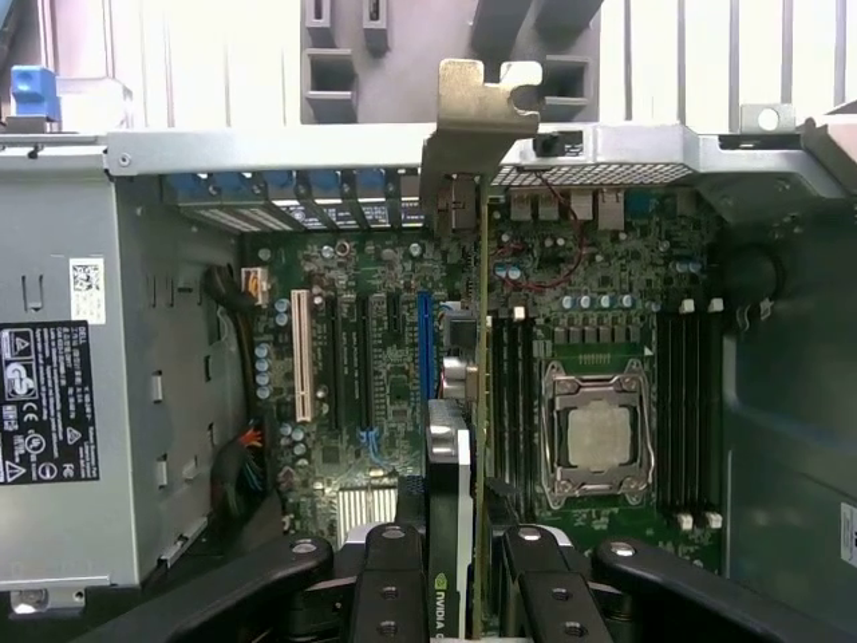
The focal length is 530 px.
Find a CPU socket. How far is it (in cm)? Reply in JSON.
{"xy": [596, 434], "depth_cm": 35.8}
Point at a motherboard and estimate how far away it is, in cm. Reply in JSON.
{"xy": [605, 331], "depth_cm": 35.8}
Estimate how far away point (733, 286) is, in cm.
35.0
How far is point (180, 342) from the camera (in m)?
0.260
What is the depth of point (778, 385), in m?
0.314
